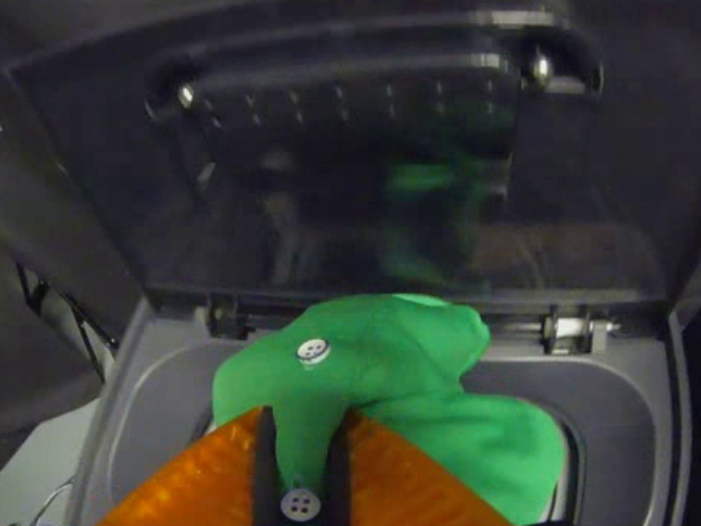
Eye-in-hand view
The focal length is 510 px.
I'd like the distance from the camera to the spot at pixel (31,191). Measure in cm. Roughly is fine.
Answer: 75 cm
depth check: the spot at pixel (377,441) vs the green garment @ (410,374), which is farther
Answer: The green garment @ (410,374)
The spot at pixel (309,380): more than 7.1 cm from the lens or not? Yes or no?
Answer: Yes
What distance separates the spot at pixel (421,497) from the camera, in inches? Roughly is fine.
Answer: 4 in
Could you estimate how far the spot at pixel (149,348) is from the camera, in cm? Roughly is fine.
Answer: 33 cm
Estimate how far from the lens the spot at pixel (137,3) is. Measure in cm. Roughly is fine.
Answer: 50 cm
